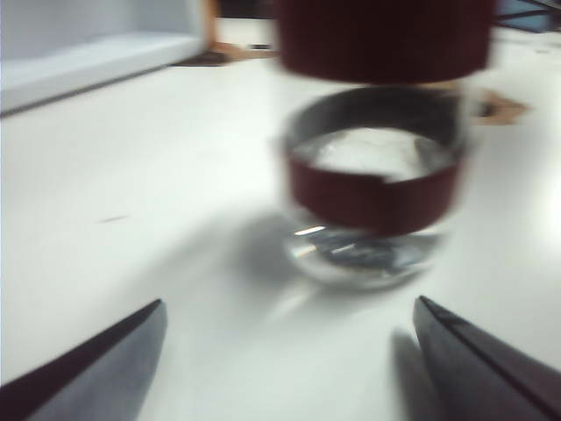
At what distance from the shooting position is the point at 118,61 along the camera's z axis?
31.4 centimetres

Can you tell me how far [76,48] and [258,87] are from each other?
14.5 cm

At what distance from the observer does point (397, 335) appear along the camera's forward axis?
0.121 m

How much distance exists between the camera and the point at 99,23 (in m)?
0.319

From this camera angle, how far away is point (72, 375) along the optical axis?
6.7cm

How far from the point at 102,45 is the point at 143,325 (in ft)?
1.018

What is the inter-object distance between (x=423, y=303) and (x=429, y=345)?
0.010m

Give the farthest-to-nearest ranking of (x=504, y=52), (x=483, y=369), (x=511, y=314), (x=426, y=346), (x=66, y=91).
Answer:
(x=504, y=52) → (x=66, y=91) → (x=511, y=314) → (x=426, y=346) → (x=483, y=369)

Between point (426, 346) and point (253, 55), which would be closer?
point (426, 346)

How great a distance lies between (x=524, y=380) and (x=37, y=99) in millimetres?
319

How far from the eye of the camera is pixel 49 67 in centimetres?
28.9

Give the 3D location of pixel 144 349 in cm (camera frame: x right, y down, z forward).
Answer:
(-3.3, 3.1, 9.1)

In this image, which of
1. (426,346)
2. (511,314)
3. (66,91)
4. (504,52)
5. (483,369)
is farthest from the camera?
(504,52)

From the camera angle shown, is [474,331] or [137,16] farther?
[137,16]

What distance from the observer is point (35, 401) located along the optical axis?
0.060 metres

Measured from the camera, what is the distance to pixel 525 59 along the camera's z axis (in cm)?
35.3

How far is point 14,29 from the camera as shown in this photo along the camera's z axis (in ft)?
0.904

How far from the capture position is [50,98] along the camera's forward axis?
28.5 centimetres

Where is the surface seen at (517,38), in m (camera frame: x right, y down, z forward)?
(0.231, -0.174, 0.401)

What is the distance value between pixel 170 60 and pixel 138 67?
29mm

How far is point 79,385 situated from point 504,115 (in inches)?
11.13

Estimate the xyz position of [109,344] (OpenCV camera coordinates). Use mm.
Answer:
(-35, 26, 78)
